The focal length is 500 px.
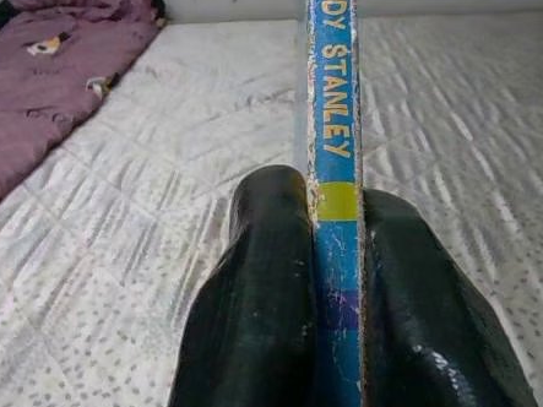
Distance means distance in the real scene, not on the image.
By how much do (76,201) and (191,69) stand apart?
50.2cm

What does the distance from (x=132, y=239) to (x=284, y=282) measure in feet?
2.064

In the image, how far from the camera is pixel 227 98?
0.986 meters

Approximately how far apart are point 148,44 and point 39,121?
0.470 m

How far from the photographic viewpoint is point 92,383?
49.7cm

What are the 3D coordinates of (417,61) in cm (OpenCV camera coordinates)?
(32.9, -32.0, 109.1)

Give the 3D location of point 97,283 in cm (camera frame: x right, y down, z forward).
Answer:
(-20.7, 9.5, 60.4)

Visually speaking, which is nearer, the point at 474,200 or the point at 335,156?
the point at 335,156

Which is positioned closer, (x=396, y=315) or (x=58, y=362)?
(x=396, y=315)

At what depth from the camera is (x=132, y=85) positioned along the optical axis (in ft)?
3.537

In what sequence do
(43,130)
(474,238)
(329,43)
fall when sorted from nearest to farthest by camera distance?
1. (329,43)
2. (474,238)
3. (43,130)

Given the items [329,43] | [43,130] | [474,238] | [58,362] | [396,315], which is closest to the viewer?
[396,315]

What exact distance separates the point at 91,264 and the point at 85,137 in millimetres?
350

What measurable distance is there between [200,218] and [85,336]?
21.1 cm

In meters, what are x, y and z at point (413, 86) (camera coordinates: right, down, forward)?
(0.288, -0.238, 0.983)

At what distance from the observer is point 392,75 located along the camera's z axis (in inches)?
40.73

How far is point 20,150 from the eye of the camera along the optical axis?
0.836m

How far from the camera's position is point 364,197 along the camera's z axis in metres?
0.086

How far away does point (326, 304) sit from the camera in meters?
0.073

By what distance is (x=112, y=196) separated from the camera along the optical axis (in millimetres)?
746

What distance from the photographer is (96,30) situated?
4.252 feet
